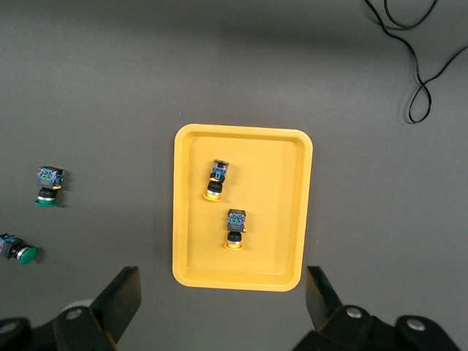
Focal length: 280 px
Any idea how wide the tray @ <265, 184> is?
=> About 265 mm
